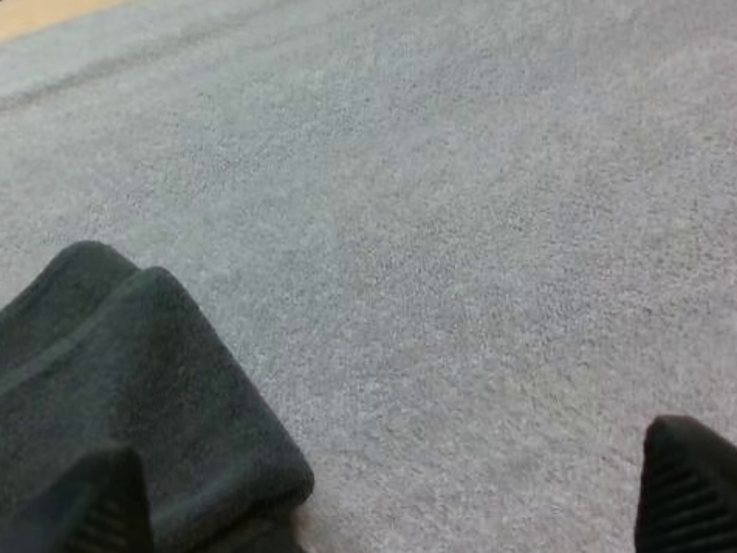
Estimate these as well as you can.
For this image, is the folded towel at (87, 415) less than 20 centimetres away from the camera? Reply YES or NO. NO
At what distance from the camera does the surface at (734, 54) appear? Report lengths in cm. 44.4 centimetres
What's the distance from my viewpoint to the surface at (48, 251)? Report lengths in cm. 42.3 centimetres
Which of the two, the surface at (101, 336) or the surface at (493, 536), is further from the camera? the surface at (101, 336)
